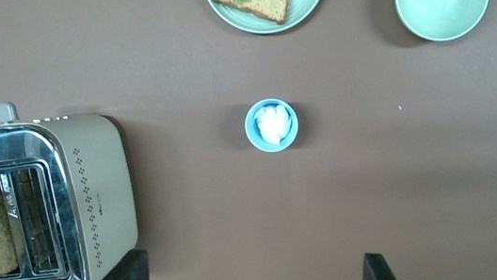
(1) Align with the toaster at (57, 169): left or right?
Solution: left
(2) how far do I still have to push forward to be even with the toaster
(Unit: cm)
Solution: 28.8 cm
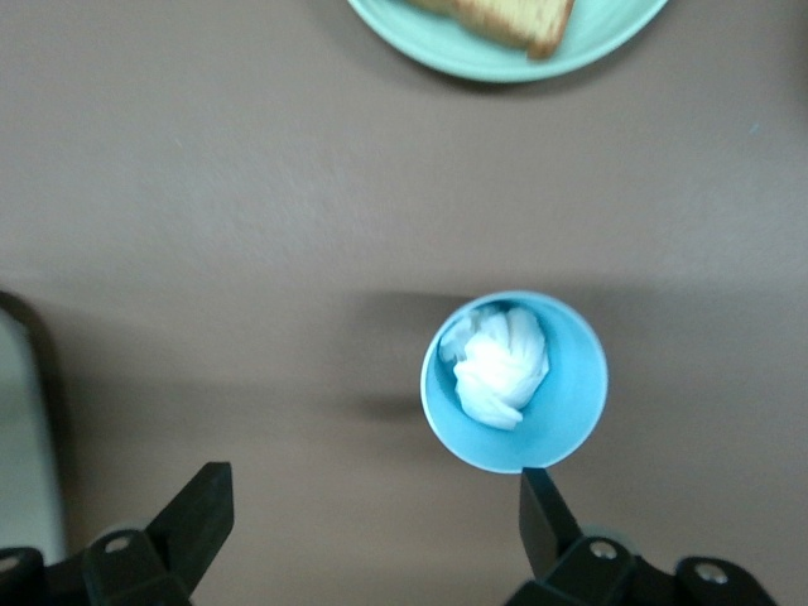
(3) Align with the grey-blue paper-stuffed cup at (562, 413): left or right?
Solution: right
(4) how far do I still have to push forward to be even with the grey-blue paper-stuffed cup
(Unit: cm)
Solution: 6.9 cm
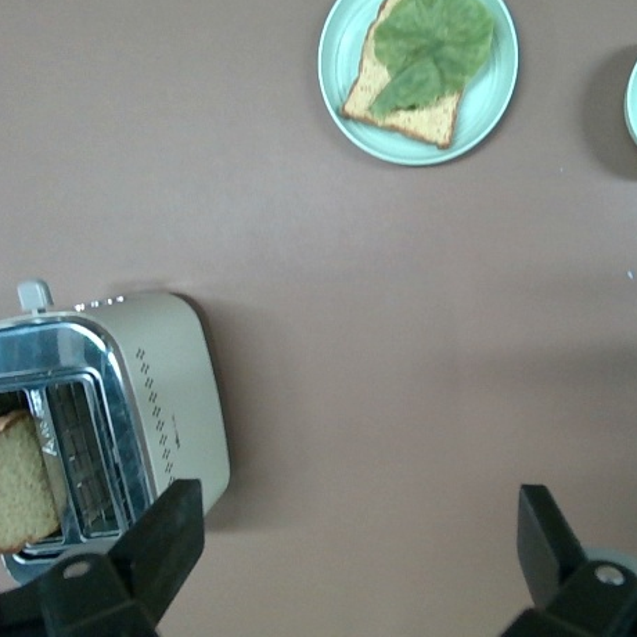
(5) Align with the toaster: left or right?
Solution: left
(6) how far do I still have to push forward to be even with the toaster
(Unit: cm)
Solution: 27.1 cm
